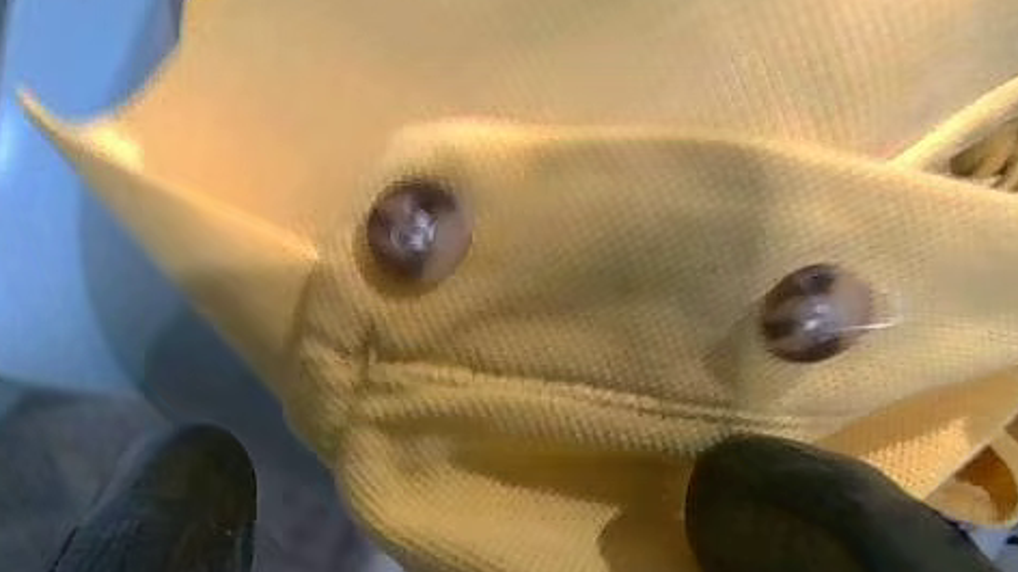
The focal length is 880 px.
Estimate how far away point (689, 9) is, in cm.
9.0
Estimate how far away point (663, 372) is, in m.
0.09
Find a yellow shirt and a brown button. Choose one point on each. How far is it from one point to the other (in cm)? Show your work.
Yellow shirt: at (671, 104), depth ~ 9.1 cm
Brown button: at (816, 314), depth ~ 8.9 cm
Offset in the image plane ~ 2.6 cm
Depth offset = 9.1 - 8.9 = 0.2 cm
Straight-line distance = sqrt(offset in the image plane**2 + depth offset**2) = sqrt(2.6**2 + 0.2**2) = 2.6 cm
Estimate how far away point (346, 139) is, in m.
0.10
